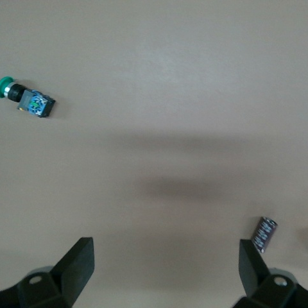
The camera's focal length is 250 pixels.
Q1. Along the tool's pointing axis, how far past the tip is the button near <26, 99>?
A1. 0.254 meters

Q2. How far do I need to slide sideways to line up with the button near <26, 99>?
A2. 0.244 meters to the left

